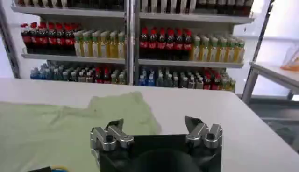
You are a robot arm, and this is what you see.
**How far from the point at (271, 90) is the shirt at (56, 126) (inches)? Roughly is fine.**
104 in

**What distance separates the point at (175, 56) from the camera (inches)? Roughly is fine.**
52 in

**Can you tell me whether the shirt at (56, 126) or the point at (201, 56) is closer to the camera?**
The shirt at (56, 126)

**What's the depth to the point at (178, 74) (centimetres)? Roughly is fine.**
152 cm

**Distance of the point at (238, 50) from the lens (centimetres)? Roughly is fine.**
128 cm

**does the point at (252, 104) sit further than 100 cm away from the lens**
Yep

